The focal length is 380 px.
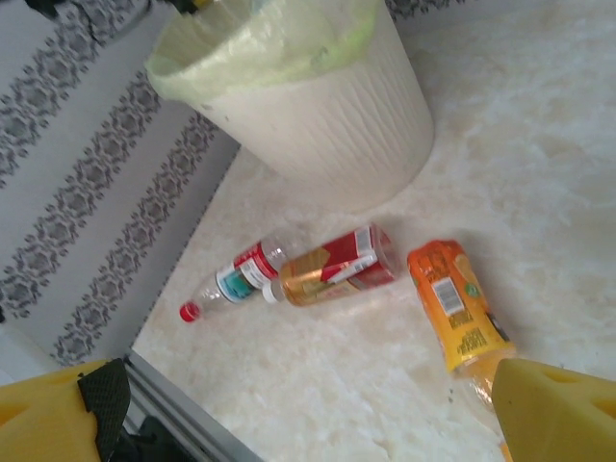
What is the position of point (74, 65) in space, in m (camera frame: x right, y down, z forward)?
(-0.404, -0.293, 0.648)

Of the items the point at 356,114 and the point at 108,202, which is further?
the point at 108,202

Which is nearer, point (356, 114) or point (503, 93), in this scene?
point (356, 114)

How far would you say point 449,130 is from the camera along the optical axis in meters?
0.520

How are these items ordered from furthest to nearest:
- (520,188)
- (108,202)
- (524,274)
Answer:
(108,202) > (520,188) > (524,274)

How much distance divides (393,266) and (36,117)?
0.621 meters

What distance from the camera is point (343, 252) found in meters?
0.444

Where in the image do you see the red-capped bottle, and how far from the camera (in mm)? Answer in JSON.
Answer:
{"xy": [236, 279], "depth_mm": 547}

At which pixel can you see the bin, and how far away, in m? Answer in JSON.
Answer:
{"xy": [327, 125], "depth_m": 0.403}

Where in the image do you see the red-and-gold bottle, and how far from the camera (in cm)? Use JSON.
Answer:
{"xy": [337, 269], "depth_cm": 44.0}

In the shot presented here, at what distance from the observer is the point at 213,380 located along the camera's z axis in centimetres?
55.9

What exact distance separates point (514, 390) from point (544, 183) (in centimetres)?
39.8

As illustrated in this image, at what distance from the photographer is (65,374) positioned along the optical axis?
83mm

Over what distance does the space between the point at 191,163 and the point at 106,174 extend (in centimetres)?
17.8

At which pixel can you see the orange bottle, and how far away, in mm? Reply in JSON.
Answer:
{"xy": [452, 303], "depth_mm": 347}

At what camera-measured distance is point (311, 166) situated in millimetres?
455

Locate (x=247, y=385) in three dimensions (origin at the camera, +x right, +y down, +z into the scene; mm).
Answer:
(-83, 206, 518)

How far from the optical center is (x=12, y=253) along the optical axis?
62.1 cm

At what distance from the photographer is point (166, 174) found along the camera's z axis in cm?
79.3

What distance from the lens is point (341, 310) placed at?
1.598 feet

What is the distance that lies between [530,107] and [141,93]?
2.195ft
